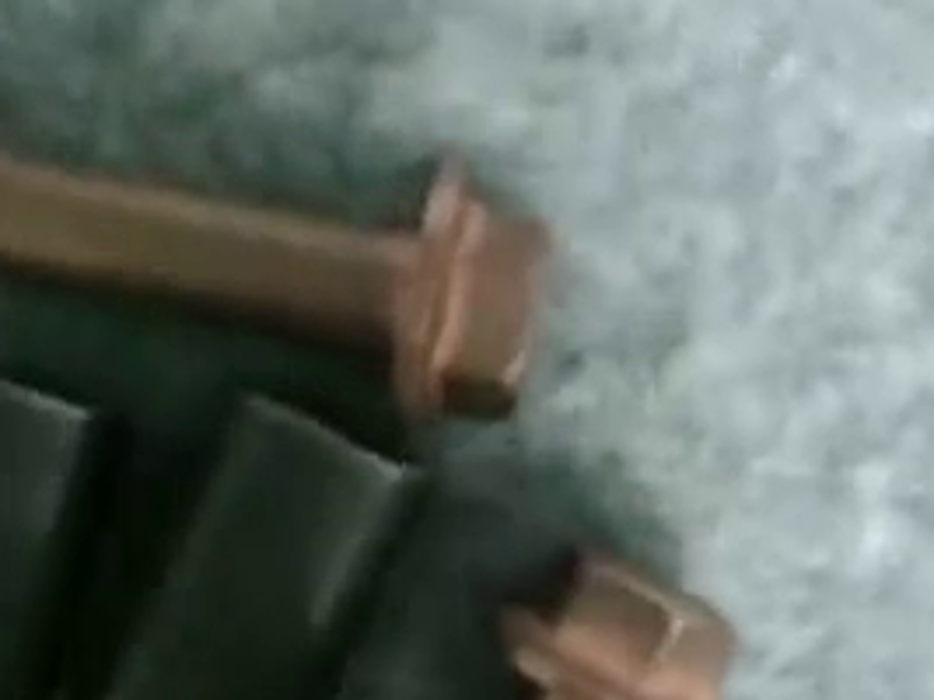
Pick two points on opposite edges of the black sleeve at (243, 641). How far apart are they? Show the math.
True size ≈ 1.6 cm
Endpoints: (147, 581), (331, 696)
Size in pixels = sqrt((331 - 147)^2 + (696 - 581)^2) = 217 px
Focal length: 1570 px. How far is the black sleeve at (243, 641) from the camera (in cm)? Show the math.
Distance from the camera = focal length * true size / size in pixels = 1570 * 1.6 / 217 = 11.6 cm
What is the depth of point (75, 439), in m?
0.11
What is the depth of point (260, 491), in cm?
11.4
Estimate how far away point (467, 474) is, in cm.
12.3
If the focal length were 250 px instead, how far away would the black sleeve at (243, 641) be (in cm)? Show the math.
Distance from the camera = focal length * true size / size in pixels = 250 * 1.6 / 217 = 1.8 cm
